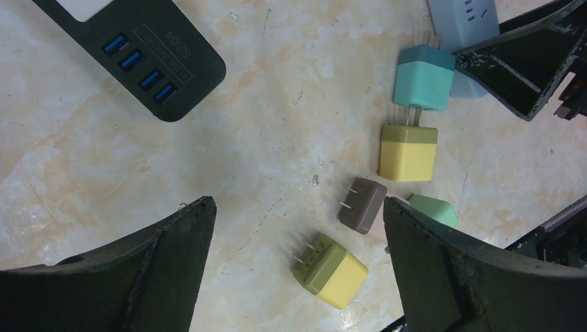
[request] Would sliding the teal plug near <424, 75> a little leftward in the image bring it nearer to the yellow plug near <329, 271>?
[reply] yes
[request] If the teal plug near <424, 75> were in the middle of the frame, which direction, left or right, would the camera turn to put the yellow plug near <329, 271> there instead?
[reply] left
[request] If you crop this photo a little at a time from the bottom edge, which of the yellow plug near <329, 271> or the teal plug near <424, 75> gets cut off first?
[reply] the yellow plug
